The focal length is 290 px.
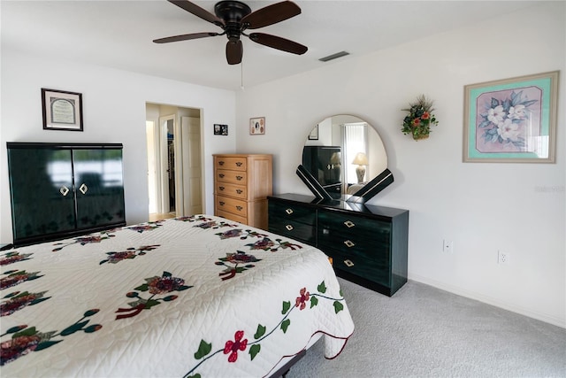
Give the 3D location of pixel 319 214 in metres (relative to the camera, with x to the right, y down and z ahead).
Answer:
(0.42, 0.29, 3.32)

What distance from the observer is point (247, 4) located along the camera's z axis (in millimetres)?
2150

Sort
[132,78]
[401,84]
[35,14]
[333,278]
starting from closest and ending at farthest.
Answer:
1. [333,278]
2. [35,14]
3. [401,84]
4. [132,78]

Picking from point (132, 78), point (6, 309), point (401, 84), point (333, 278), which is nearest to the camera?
point (6, 309)

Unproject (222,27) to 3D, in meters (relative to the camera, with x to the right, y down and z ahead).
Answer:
(-0.44, -1.18, 2.13)

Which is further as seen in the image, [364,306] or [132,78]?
[132,78]

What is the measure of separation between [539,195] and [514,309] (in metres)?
0.97

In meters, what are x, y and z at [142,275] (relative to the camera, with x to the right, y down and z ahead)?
(-0.72, 0.44, 1.51)

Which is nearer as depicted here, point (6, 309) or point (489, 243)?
point (6, 309)

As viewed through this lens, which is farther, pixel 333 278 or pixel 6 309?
pixel 333 278

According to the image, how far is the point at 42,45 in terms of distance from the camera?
9.71 ft

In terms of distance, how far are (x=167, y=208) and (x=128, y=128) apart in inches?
101

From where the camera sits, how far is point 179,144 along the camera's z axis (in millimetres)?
5488

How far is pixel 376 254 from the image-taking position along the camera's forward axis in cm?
280

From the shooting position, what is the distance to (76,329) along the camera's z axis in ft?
3.45

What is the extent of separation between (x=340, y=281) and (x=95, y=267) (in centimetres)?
229

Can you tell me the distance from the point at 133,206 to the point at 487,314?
13.6 ft

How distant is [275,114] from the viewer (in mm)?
4477

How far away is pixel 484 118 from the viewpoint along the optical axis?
251 centimetres

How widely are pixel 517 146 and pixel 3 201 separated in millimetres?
4975

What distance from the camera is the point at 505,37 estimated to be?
2.38 metres

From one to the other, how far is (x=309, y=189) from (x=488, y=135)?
214cm

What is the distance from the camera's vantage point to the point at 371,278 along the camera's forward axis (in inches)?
113
